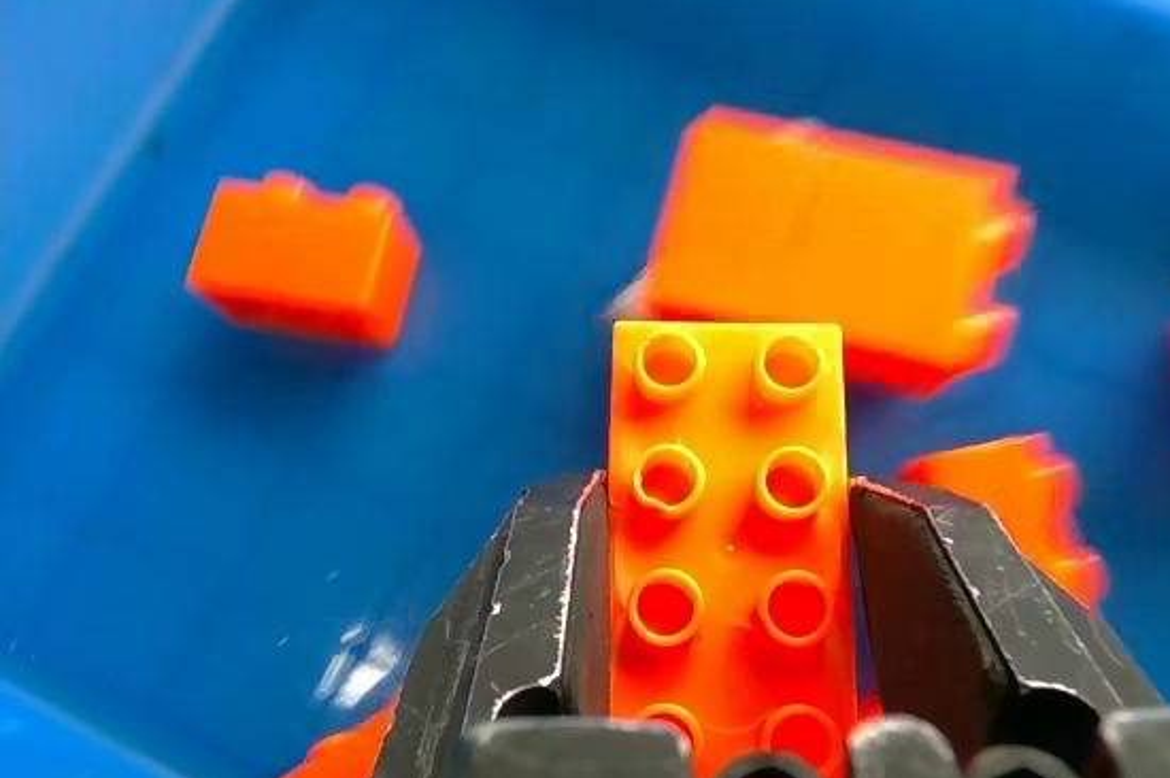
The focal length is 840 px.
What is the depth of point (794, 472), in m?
0.103
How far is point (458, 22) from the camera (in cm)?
16.7
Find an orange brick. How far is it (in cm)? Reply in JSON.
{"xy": [294, 260], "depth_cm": 14.0}
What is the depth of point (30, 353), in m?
0.153
